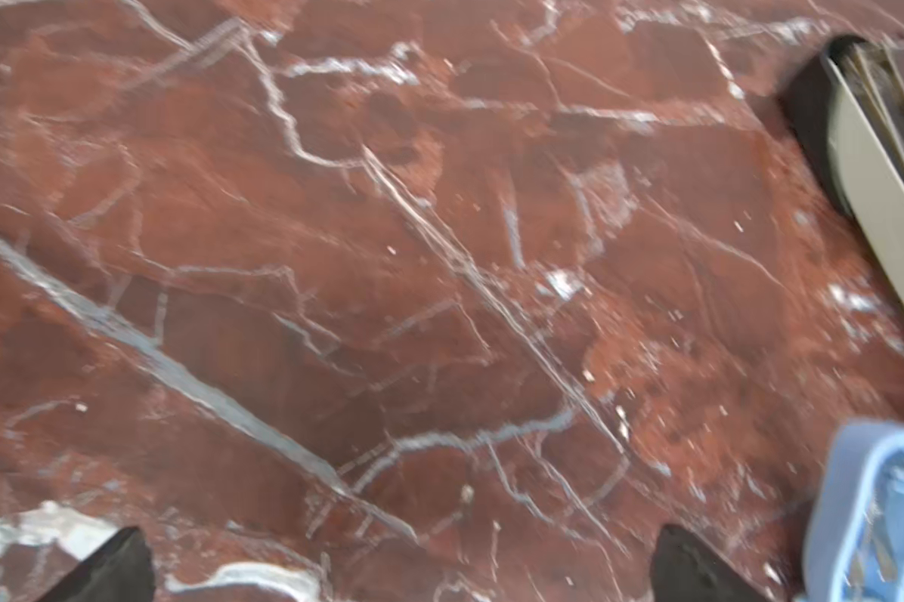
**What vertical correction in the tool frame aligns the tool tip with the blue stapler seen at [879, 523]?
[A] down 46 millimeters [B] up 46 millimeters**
A

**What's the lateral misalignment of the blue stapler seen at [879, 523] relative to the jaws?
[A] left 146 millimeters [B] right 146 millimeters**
B

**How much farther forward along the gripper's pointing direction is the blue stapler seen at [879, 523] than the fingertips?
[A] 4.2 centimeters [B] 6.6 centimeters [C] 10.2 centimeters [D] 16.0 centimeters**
A

